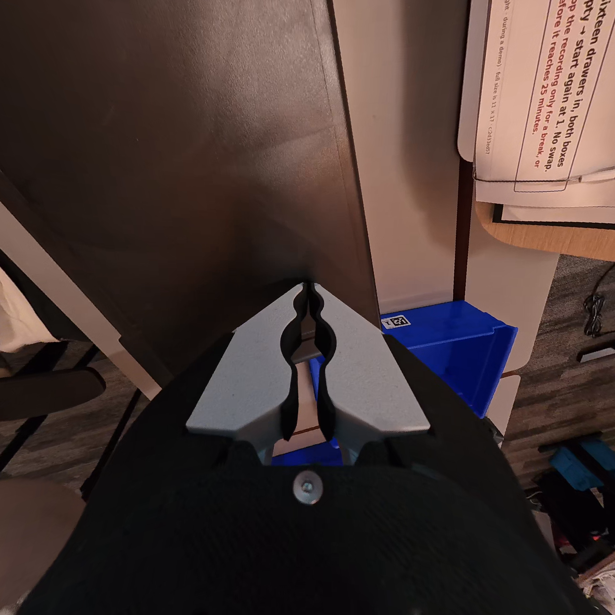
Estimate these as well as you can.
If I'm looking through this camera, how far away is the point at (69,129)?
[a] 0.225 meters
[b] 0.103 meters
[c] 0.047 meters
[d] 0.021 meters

b

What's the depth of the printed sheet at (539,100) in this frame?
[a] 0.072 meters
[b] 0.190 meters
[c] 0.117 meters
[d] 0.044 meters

b

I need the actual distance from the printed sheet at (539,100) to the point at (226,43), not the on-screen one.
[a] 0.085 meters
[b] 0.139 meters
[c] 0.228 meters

c

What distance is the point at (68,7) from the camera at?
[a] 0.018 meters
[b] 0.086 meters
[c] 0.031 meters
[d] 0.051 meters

b

